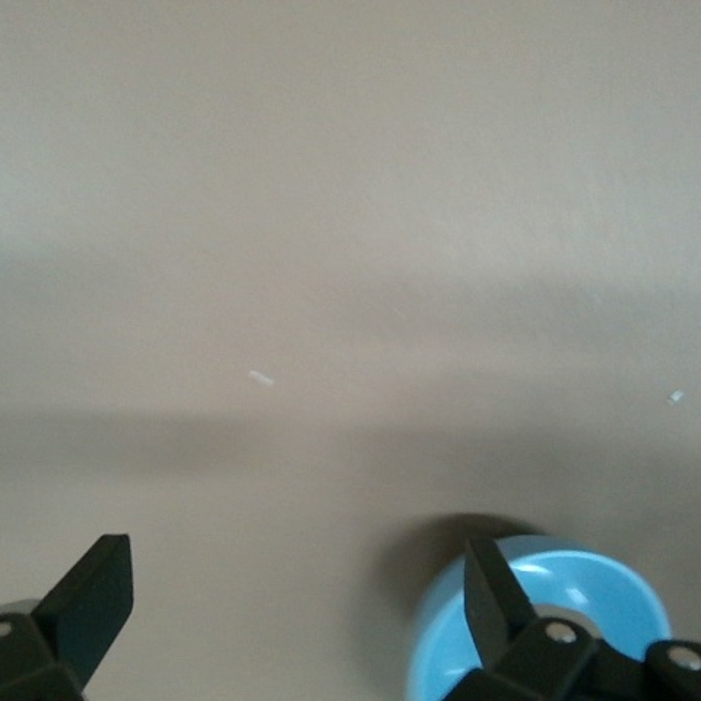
I want to know the distance between the gripper fingertips and the blue bowl at [576, 605]. (in centimetres) Something like 20.8 centimetres.
